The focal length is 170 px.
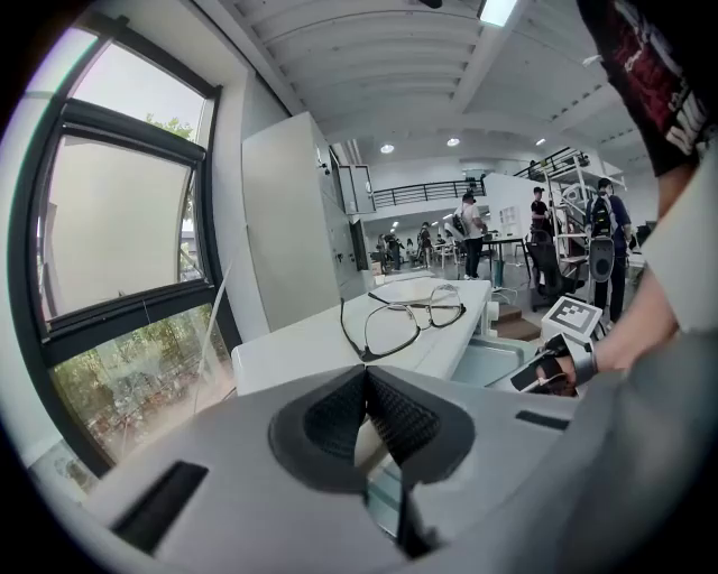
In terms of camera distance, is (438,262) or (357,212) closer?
(357,212)

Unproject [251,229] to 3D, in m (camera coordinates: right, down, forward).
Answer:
(-0.542, -0.266, 0.730)

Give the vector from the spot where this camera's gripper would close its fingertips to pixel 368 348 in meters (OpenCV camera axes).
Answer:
(-0.001, 0.009, 0.044)

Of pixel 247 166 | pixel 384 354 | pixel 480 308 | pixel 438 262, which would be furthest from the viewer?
pixel 438 262

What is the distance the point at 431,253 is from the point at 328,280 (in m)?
5.141

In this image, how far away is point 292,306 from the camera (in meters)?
0.773

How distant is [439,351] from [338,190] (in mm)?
1315

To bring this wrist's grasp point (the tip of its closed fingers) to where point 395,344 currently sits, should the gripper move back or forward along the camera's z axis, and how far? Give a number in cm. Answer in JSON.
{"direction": "forward", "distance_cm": 4.6}

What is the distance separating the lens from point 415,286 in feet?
1.060

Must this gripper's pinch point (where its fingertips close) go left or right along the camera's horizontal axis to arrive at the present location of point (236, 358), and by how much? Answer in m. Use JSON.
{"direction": "left", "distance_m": 0.175}

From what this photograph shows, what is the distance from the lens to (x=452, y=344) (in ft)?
0.464

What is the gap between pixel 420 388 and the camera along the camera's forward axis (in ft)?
0.225

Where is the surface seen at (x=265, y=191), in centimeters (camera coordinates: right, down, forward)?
(-46.1, -44.1, 68.8)

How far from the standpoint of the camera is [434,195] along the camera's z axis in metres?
5.479

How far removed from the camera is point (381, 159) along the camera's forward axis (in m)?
5.207

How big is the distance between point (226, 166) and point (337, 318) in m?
1.100

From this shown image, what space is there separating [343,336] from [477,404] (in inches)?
6.20

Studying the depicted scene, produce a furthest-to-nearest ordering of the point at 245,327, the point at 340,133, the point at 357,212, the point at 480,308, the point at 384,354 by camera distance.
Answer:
the point at 340,133 > the point at 357,212 > the point at 245,327 > the point at 480,308 > the point at 384,354

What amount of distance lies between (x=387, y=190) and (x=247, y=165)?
5858 millimetres

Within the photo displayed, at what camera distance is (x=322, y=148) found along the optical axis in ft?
2.516

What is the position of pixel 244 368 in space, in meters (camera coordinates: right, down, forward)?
(-0.135, 0.098, 0.159)

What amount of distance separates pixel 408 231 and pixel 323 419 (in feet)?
20.610

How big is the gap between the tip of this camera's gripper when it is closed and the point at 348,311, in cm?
15.7

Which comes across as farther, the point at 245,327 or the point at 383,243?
the point at 383,243

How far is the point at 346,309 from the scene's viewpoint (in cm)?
26.8

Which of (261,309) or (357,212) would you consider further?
(357,212)

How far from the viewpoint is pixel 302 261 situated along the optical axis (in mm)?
727
